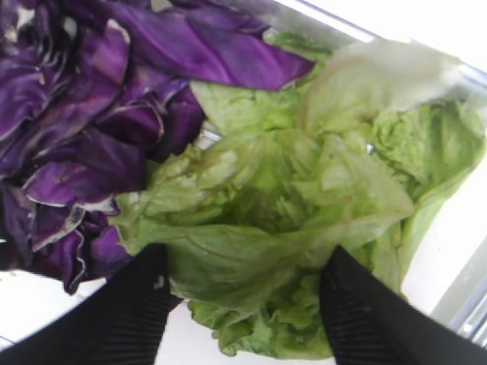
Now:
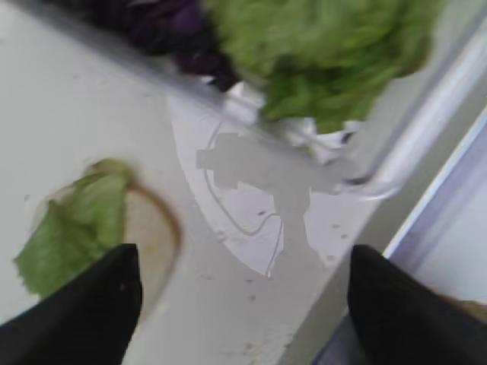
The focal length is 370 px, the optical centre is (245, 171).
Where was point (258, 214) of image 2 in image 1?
out of view
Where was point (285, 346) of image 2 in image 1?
out of view
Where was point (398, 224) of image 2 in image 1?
out of view
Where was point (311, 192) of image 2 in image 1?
out of view
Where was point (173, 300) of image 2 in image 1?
out of view
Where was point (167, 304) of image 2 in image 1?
out of view
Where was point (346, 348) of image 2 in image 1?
out of view
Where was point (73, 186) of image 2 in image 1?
out of view
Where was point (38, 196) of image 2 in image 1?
out of view
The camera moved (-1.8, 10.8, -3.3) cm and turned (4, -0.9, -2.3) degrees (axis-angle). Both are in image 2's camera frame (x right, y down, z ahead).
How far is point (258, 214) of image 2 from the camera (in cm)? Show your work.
Match in image 1: out of view, so can't triangulate
Depth ≈ 21.0 cm
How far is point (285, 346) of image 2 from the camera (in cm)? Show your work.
Match in image 1: out of view, so can't triangulate
Depth ≈ 22.6 cm
